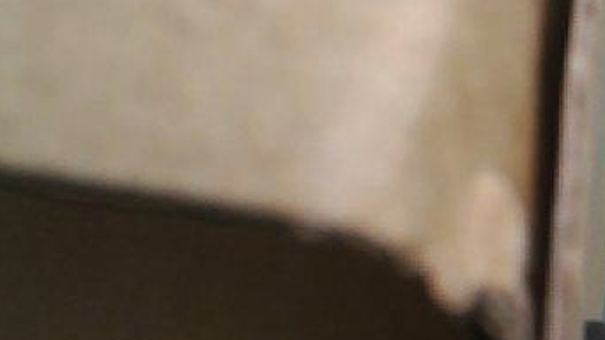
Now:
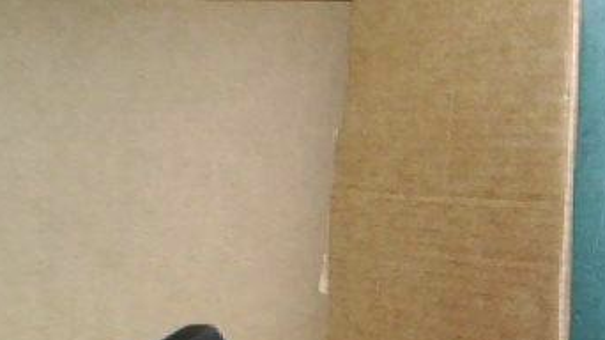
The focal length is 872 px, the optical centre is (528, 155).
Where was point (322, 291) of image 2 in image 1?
hidden
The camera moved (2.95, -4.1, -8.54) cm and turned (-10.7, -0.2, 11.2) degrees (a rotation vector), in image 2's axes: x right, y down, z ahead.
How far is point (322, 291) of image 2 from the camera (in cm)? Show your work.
Same point in image 1: hidden, so can't triangulate
Estimated depth ≈ 34.1 cm
